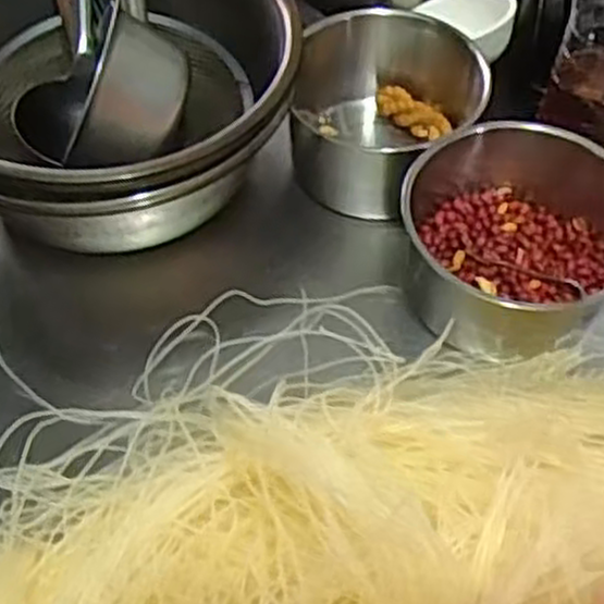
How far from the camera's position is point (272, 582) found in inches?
18.23

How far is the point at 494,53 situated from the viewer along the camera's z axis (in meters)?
0.77

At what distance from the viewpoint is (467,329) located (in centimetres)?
65.3

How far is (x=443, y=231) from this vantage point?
71.9cm

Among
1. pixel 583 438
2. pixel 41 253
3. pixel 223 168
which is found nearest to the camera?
pixel 583 438

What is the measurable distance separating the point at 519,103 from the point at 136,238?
0.38 metres

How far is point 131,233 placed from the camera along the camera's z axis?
0.69 metres

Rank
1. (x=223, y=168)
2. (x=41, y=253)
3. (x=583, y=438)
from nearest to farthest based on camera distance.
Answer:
(x=583, y=438), (x=223, y=168), (x=41, y=253)

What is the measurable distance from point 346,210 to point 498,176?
5.13 inches

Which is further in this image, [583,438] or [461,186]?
[461,186]

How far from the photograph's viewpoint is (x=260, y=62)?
31.01 inches

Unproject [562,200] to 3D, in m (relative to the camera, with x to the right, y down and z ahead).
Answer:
(0.219, -0.086, 0.747)

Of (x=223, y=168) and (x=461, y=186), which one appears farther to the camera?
(x=461, y=186)

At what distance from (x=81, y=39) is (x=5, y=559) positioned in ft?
1.48

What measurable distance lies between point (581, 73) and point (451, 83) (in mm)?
131

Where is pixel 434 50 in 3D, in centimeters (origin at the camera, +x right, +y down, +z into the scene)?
(12.1, -23.0, 79.7)

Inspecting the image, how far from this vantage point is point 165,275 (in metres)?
0.72

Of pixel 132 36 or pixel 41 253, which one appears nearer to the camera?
pixel 132 36

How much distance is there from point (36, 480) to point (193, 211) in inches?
9.77

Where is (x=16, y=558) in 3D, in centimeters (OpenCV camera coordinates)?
(-15.8, 14.3, 47.7)

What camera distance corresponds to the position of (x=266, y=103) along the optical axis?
65.9cm

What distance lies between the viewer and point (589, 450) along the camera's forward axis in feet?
1.84

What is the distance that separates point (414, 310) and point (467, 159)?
141mm
